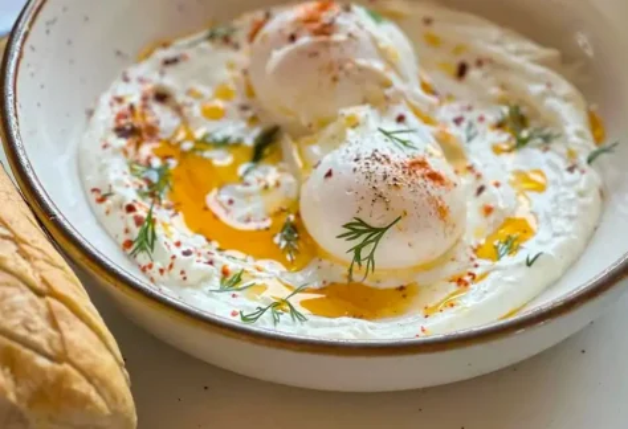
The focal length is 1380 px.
From this vantage point, how far off is the fresh dill garnish at (365, 244)?
444mm
